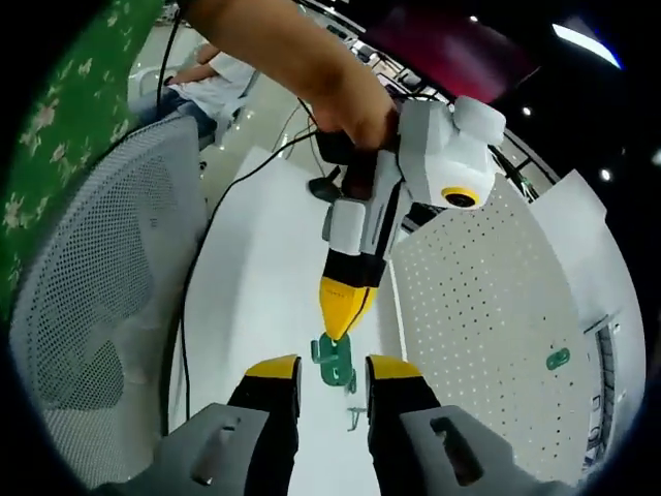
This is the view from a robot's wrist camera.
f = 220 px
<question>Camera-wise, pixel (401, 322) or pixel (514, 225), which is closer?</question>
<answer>pixel (514, 225)</answer>
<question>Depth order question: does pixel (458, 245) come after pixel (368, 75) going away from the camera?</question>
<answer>yep</answer>
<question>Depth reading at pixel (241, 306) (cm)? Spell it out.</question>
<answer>twenty-eight centimetres</answer>
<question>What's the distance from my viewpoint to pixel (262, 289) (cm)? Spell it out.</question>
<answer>thirty-one centimetres</answer>
